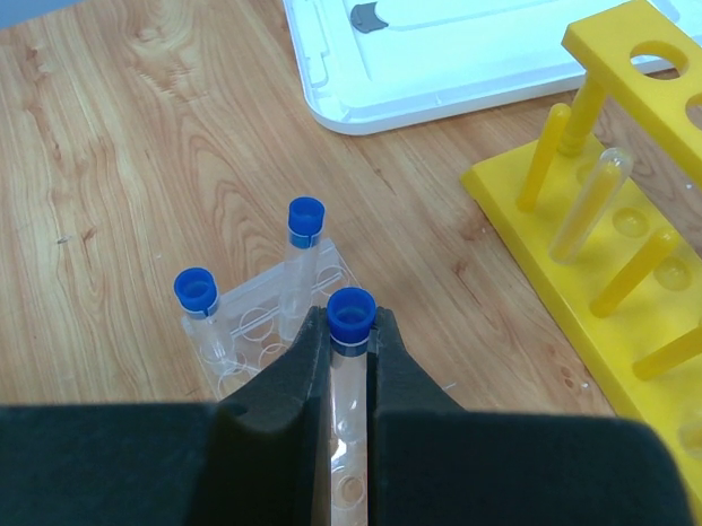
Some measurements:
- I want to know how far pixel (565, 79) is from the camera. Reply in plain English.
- Pixel (565, 79) appears at a camera distance of 284 mm.
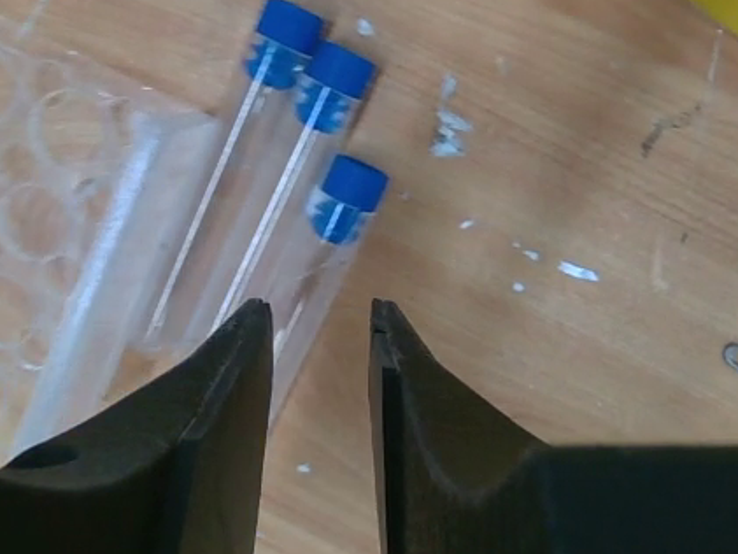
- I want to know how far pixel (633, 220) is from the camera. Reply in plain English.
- Pixel (633, 220) appears at a camera distance of 163 mm.
